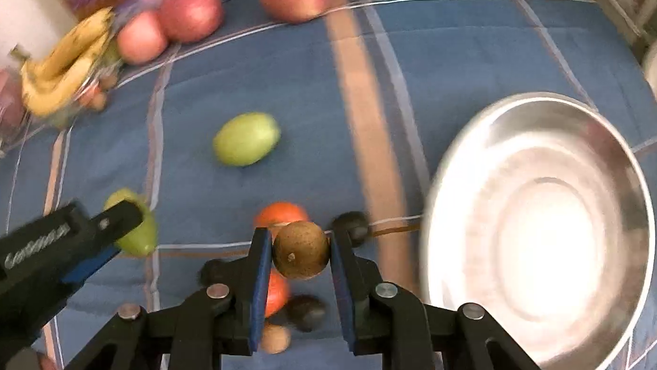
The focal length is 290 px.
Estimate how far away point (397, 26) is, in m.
0.25
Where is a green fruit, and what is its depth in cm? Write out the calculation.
Position in the image: (247, 138)
Edges: (216, 156), (276, 122)
Apparent size = sqrt((276 - 216)^2 + (156 - 122)^2) = 69 px
True size ≈ 5.3 cm
Depth = focal length * true size / apparent size = 290 * 5.3 / 69 = 22.3 cm
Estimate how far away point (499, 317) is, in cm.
14.5
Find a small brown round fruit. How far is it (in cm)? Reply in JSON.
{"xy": [299, 249], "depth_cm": 11.0}
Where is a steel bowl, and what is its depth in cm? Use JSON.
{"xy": [539, 217], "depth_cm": 16.2}
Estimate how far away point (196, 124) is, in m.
0.27
